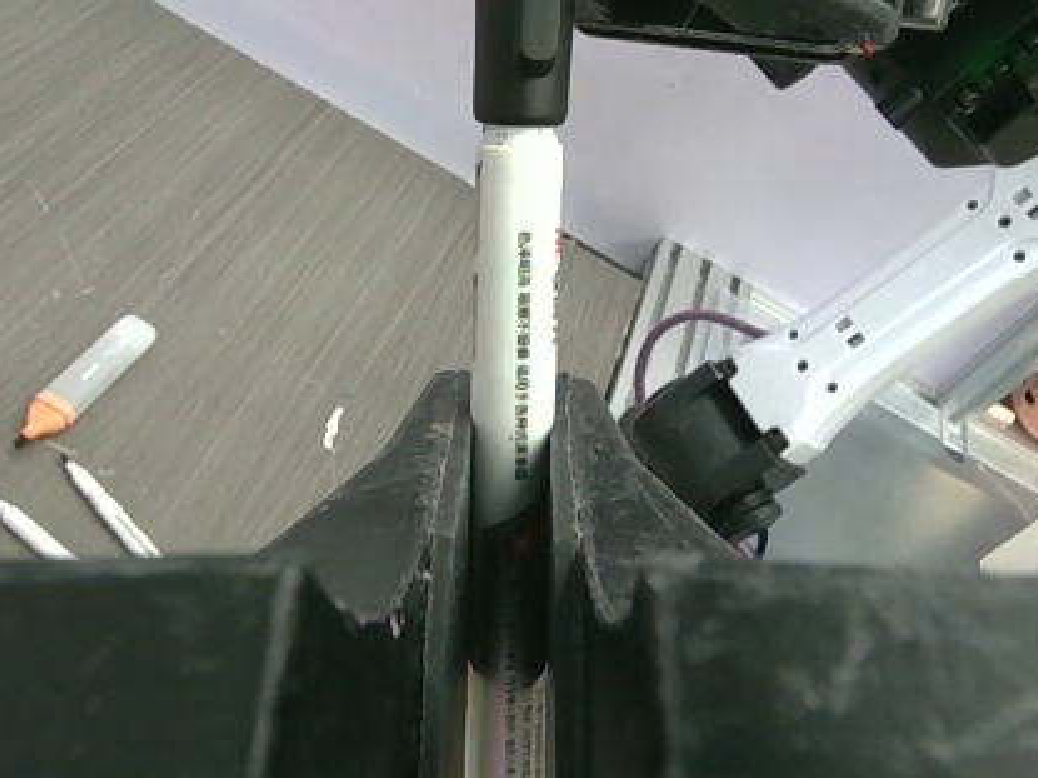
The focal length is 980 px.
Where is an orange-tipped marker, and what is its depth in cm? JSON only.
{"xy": [101, 366], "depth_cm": 53.9}
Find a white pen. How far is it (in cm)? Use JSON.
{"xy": [11, 516], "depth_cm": 47.2}
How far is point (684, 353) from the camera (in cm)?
76.1
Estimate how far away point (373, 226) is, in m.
0.724
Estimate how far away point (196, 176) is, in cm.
68.4
